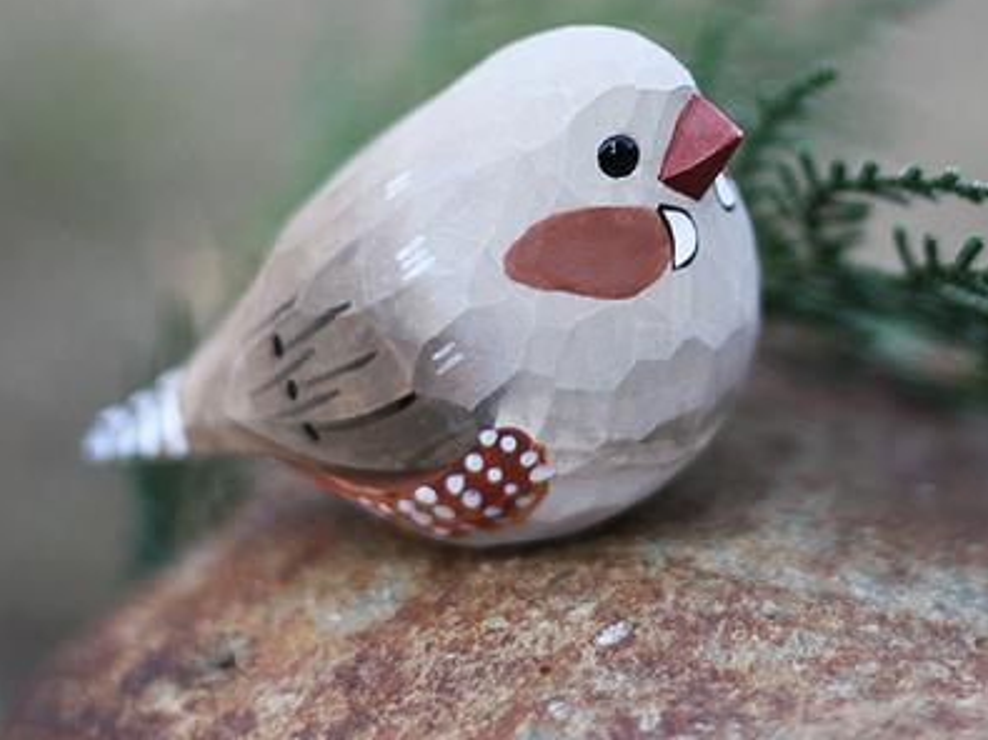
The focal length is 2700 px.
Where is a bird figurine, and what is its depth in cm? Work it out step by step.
Pixel: (494, 303)
Edges: (93, 458), (739, 143)
Size in the image = √((739 − 93)² + (458 − 143)²) = 719 px
Actual size ≈ 7.8 cm
Depth = focal length × actual size / size in the image = 2700 × 7.8 / 719 = 29.3 cm
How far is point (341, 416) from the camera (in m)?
0.30
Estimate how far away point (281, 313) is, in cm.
30.1
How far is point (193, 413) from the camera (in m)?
0.32
